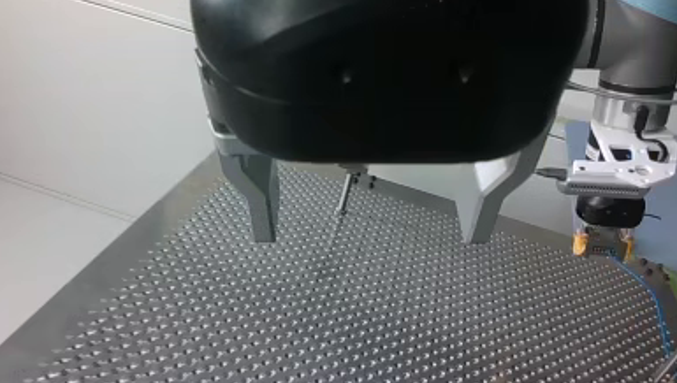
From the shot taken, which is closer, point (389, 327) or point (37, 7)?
point (389, 327)

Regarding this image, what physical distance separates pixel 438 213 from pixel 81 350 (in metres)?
0.606

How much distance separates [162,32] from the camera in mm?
1444

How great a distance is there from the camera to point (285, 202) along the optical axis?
2.774 ft

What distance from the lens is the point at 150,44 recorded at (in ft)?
4.823

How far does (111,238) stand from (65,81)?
1.641 feet

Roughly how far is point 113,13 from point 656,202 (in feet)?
4.602

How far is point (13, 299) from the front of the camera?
1.423 m

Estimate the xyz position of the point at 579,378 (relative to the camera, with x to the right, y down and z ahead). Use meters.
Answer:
(0.296, 0.230, 0.658)

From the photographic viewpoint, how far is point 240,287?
656 mm

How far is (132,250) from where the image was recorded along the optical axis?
0.667m

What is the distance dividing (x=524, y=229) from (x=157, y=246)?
24.67 inches

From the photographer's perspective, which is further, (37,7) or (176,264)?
(37,7)

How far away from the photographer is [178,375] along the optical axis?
528mm

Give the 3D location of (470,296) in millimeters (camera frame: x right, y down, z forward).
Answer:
(185, 147, 750)

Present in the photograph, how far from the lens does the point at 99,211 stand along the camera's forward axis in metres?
1.806

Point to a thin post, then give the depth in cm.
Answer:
(345, 190), 84.2 cm

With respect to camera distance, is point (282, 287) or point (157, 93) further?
point (157, 93)
